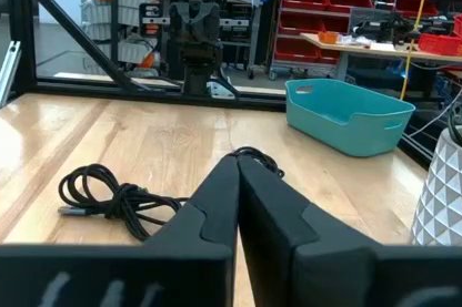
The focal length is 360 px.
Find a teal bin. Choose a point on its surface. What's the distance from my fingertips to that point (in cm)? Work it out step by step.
Where the fingertips would meet: at (234, 170), depth ≈ 10.9 cm
Teal bin: at (357, 119), depth ≈ 53.6 cm
Forward = object depth - fingertip depth = 53.6 - 10.9 = 42.7 cm
Right of the fingertips ≈ 22.5 cm
Down from the fingertips ≈ -0.4 cm
Total distance = √(forward² + right² + down²) = √(42.7² + 22.5² + (-0.4)²) = 48.3 cm
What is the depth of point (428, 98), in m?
3.530
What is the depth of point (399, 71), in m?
3.269
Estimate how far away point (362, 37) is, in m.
2.656
